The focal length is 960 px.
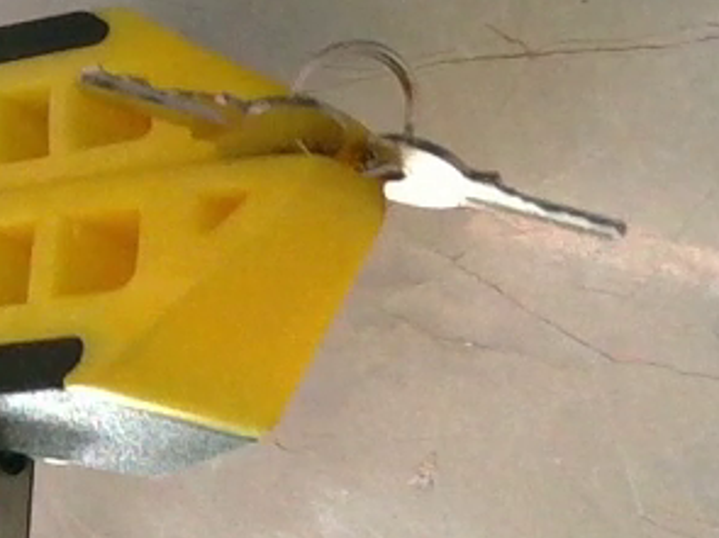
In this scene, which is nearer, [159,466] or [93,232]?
[93,232]

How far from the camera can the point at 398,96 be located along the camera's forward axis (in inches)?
6.25

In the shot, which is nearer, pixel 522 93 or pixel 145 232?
pixel 145 232

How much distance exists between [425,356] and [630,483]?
1.61 inches

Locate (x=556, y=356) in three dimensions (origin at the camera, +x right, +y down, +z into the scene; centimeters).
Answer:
(3.2, 1.5, 16.6)

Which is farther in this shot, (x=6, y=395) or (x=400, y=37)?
(x=400, y=37)

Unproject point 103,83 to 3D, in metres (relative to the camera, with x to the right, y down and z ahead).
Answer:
(-0.031, -0.022, 0.112)

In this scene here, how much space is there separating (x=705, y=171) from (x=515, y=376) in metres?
0.051

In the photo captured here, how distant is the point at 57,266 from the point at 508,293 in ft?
0.275

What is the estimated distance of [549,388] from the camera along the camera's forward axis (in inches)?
6.69

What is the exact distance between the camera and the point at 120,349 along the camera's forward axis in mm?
100

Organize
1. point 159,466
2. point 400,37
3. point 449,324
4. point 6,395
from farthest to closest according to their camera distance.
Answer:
point 449,324, point 400,37, point 159,466, point 6,395

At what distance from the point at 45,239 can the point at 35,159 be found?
0.56 inches

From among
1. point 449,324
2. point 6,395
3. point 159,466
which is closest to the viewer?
point 6,395

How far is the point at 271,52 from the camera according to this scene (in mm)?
169

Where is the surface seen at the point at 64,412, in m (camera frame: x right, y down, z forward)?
(-0.034, 0.017, 0.106)

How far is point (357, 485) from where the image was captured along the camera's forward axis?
0.213 metres

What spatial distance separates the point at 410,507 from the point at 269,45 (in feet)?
0.332

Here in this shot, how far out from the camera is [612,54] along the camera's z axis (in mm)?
137

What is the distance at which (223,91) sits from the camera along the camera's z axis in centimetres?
11.2

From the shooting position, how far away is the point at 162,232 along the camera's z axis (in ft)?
0.343

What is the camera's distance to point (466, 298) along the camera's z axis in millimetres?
171

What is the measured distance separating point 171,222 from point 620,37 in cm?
6.8
